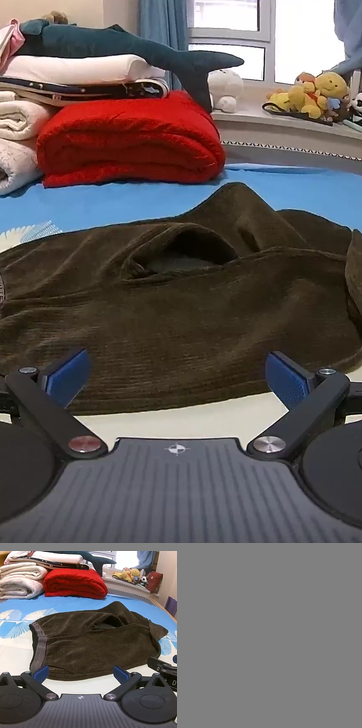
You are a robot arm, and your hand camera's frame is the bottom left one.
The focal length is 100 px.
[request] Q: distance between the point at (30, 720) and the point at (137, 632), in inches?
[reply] 24.0
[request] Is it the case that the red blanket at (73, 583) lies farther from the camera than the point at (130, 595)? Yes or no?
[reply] no
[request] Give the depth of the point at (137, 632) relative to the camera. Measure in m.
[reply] 0.547
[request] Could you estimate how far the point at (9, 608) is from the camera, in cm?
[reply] 64.5
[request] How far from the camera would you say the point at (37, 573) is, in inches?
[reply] 27.9
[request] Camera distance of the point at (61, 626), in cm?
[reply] 50.7
